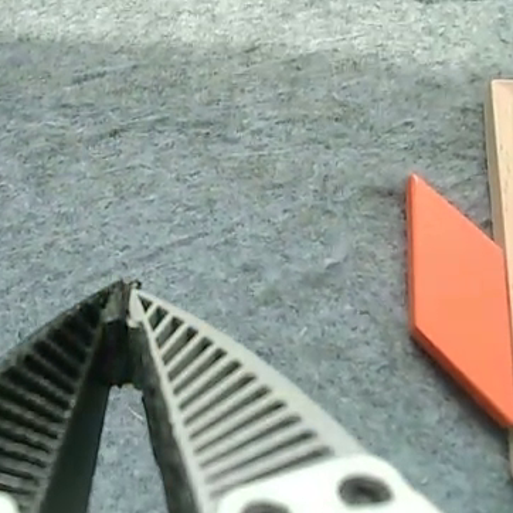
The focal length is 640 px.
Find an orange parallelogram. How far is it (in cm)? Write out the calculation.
Location: (455, 294)
Endpoints: (408, 304), (507, 297)
Span in the image = sqrt((507 - 408)^2 + (304 - 297)^2) = 99 px
Actual span ≈ 2.6 cm
Distance from the camera = focal length * actual span / span in the image = 640 * 2.6 / 99 = 16.8 cm
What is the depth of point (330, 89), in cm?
22.0
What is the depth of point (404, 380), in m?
0.179
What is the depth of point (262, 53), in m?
0.229
